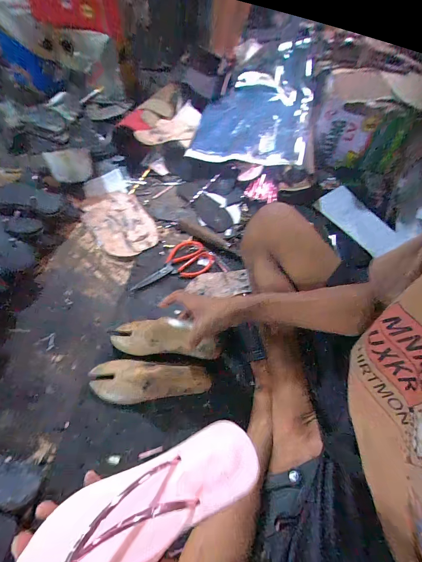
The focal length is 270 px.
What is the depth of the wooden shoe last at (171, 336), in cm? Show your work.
Edges: (109, 336), (218, 342)
Physical size ≈ 21.4 cm
Size in pixels = √((218 - 109)² + (342 - 336)²) = 109 px
Distance = focal length × physical size / size in pixels = 270 × 21.4 / 109 = 53.0 cm
